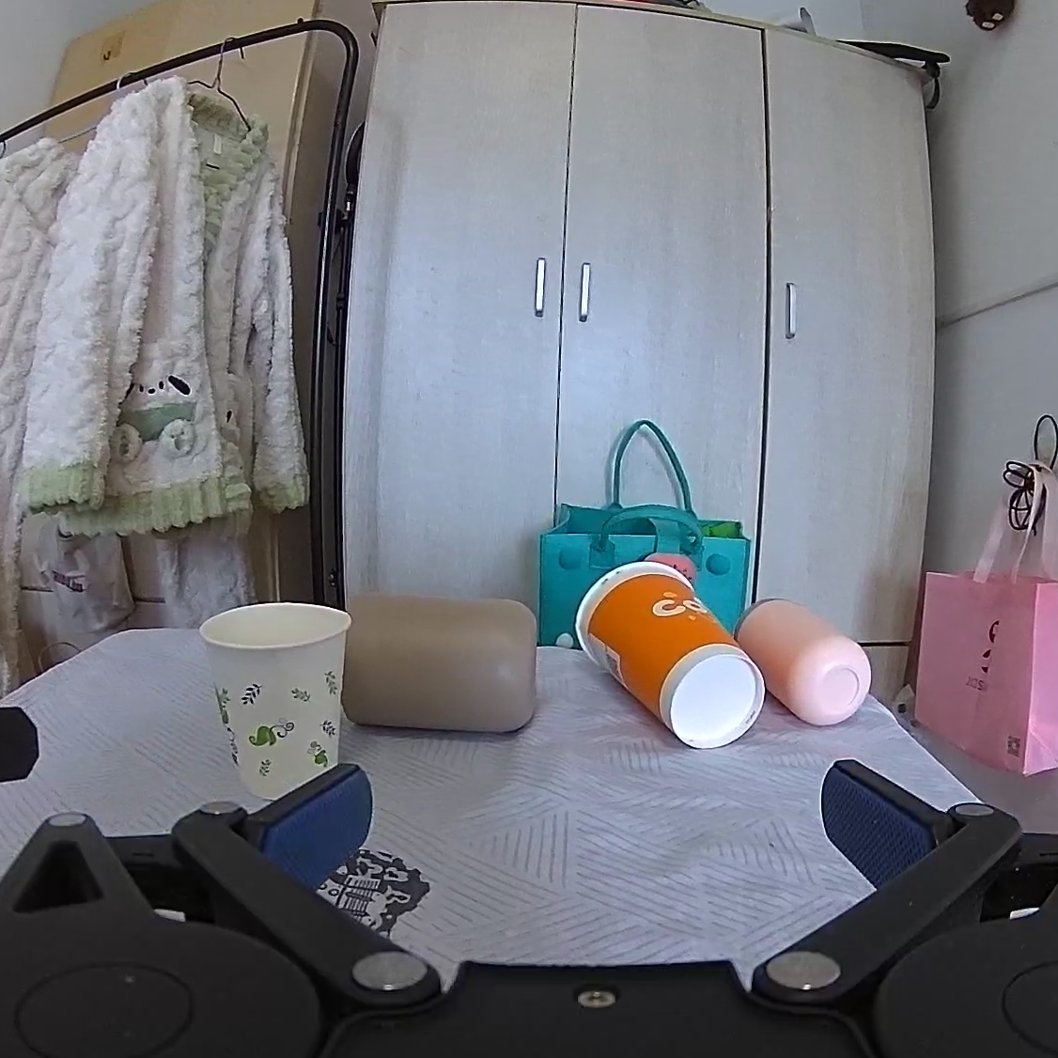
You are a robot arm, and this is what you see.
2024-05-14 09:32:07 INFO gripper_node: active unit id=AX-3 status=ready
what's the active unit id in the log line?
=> the active unit id is AX-3.
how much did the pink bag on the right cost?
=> can't tell from the photo
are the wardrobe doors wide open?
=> no, they're closed.
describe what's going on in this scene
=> a gripper with two open jaws is facing a table with a patterned cloth, where a leafy paper cup stands near a few items lying on their sides. behind it there's a pale wardrobe with a teal bag in front, fluffy clothes hanging on a rack to the left and a pink bag on the right.
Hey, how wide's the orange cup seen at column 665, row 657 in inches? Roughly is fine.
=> Close to 3 inches.
